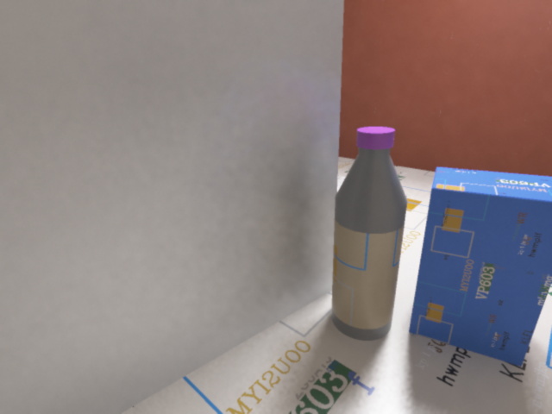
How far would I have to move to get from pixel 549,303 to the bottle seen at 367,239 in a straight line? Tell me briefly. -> It comes to 25.2 cm.
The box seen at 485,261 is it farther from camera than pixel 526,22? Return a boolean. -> false
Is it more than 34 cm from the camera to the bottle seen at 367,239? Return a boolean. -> false
